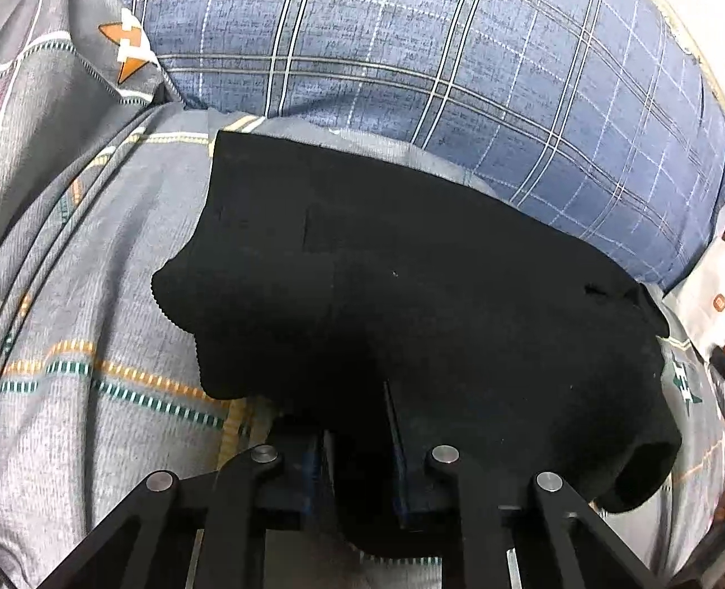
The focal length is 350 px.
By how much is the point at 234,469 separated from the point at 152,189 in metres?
0.182

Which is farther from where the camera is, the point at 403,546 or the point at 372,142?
the point at 372,142

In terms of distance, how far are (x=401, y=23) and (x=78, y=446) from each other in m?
0.382

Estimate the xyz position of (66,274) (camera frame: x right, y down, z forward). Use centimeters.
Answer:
(-14.6, -1.2, 12.4)

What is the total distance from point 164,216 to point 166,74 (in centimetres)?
20.7

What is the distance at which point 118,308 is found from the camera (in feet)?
0.420

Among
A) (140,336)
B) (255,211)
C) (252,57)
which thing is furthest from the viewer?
(252,57)

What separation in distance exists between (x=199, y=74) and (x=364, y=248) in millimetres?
263

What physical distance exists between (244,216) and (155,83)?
0.231 metres

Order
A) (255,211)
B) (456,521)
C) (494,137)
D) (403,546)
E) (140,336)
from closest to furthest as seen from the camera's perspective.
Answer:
(456,521) → (403,546) → (140,336) → (255,211) → (494,137)

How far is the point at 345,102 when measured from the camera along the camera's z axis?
0.986 ft

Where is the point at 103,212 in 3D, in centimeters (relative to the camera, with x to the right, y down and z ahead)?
(-14.9, -4.9, 15.4)

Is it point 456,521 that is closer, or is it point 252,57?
point 456,521

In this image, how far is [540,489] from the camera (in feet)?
0.215

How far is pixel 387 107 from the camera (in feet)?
1.008

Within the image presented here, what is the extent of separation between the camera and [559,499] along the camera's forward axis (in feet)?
0.201

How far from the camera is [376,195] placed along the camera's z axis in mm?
204

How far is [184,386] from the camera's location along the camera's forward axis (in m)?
0.122

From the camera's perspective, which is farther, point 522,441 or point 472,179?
point 472,179

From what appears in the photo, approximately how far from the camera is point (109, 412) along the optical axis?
0.101m

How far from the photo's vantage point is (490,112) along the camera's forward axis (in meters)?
0.316

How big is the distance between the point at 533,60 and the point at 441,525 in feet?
1.368

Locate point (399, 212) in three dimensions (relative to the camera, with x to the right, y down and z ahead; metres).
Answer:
(0.022, -0.049, 0.203)
